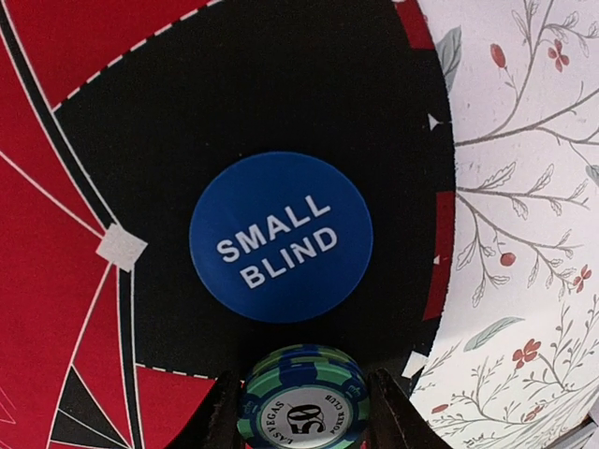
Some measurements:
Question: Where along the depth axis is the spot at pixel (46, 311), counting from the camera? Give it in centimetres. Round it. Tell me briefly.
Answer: 9 cm or so.

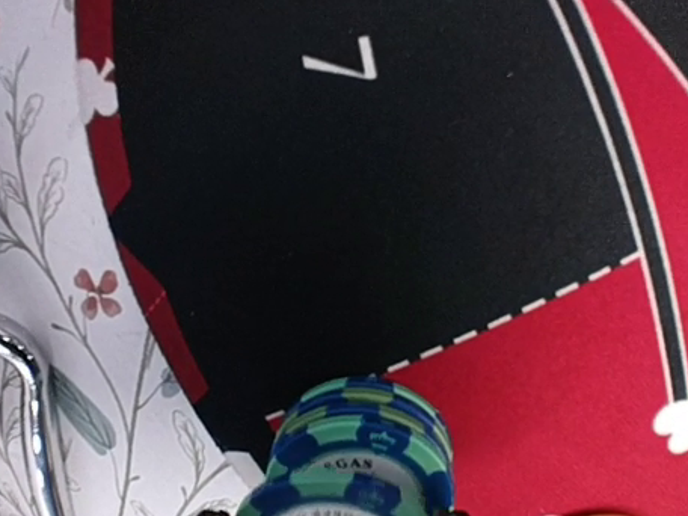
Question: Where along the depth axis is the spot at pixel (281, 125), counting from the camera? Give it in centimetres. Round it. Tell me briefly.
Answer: 10 cm or so.

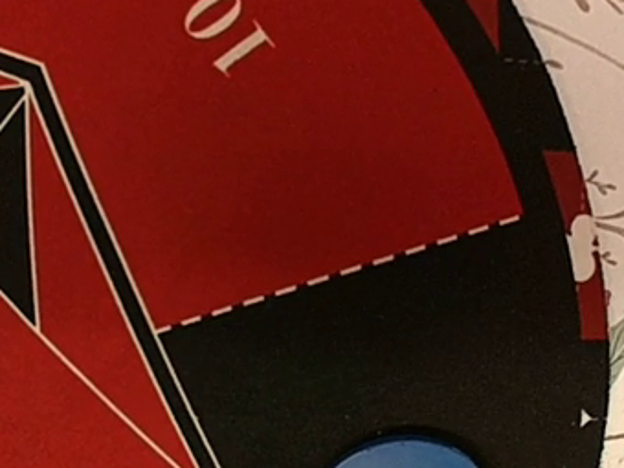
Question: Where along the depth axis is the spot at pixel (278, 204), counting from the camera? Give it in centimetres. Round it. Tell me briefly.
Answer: 14 cm or so.

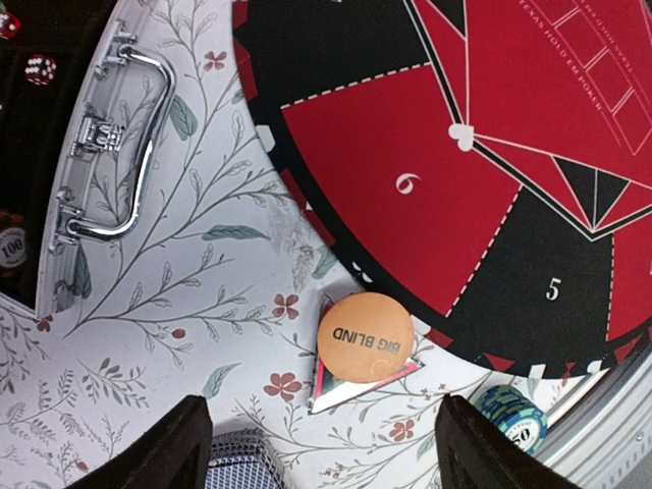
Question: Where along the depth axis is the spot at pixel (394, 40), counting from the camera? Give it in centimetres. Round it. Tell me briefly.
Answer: 17 cm or so.

